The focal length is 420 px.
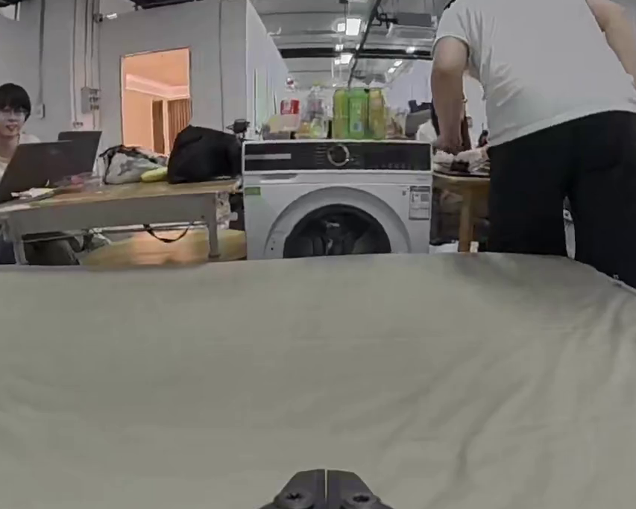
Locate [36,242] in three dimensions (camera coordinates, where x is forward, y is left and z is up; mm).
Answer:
(1425, 1098, 66)

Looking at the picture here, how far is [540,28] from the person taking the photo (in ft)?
3.087

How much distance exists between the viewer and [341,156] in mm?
1248

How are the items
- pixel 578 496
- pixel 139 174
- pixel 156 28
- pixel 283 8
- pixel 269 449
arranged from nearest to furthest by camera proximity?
pixel 578 496, pixel 269 449, pixel 139 174, pixel 156 28, pixel 283 8

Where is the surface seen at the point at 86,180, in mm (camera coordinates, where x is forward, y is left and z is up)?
(1294, 780, 261)

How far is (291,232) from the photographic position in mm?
1328

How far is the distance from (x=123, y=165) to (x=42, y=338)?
35.53 inches

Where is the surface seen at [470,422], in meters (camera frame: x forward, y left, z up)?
(0.367, -0.147, -0.159)

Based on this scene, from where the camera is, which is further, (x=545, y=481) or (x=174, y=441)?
(x=174, y=441)

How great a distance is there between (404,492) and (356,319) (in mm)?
344

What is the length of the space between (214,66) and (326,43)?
2.653 meters

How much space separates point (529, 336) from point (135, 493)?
0.524m

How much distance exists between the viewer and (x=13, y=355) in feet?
1.614

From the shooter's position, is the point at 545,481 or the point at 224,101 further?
the point at 224,101

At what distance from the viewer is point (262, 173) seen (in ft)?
4.144

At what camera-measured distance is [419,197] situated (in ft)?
4.198

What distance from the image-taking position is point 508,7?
0.998m

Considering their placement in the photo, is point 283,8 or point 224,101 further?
point 283,8

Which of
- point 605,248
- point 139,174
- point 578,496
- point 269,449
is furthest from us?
point 139,174

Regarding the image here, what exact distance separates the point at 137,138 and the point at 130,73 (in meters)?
1.053

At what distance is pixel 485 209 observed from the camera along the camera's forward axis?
4.217ft

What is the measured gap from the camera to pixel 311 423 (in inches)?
14.95

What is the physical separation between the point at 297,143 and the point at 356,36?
7231 millimetres
